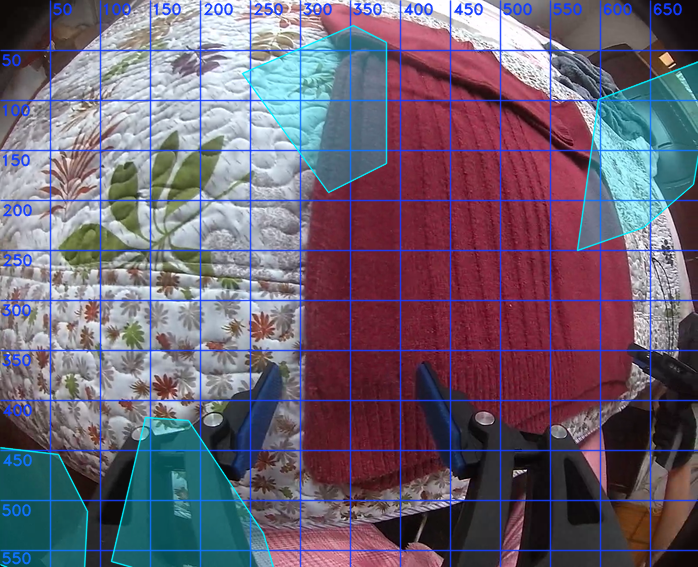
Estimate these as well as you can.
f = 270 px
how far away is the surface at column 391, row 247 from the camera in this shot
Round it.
15 cm
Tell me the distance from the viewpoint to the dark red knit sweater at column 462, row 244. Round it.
17 cm
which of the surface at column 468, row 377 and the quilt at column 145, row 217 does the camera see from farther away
the surface at column 468, row 377
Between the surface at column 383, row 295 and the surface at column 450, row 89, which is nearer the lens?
the surface at column 383, row 295
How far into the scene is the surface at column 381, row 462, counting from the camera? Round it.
12 cm
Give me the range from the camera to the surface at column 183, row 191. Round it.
12 cm
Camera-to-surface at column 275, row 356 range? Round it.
12 cm
